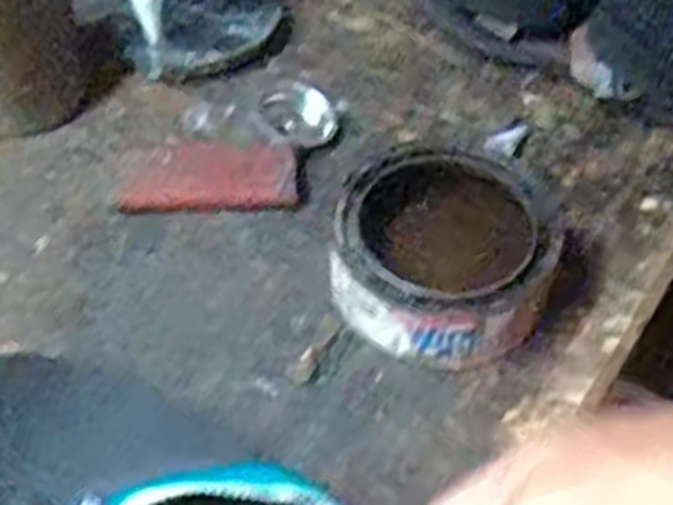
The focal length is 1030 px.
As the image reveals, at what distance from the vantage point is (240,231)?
0.531 meters

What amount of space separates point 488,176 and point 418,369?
0.101m

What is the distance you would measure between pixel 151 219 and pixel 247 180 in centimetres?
5.3

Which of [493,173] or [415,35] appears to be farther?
[415,35]

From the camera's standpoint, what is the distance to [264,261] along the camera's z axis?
1.703 feet

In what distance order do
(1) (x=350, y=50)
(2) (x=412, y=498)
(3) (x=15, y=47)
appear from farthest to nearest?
(1) (x=350, y=50) → (3) (x=15, y=47) → (2) (x=412, y=498)

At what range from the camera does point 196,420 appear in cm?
46.1

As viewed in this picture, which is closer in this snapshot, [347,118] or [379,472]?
[379,472]

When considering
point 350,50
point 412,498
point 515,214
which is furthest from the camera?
point 350,50

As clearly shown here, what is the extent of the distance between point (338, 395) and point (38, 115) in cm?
23.5

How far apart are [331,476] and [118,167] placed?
0.694 feet

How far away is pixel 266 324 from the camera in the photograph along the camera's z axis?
496 mm

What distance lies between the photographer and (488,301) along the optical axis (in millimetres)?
452

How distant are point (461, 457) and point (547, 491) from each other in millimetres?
165

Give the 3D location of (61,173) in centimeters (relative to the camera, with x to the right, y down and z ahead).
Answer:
(-14.6, -4.2, 55.4)

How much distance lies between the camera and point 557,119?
58.8cm

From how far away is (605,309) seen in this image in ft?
1.632

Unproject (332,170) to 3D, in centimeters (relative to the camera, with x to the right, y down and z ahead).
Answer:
(-0.2, -4.4, 55.1)

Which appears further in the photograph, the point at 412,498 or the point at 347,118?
the point at 347,118

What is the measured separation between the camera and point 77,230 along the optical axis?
530mm

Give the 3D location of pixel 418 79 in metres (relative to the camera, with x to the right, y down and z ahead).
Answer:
(0.048, -0.101, 0.600)

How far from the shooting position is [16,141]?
1.851 feet

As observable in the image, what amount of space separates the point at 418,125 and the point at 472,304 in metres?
0.156
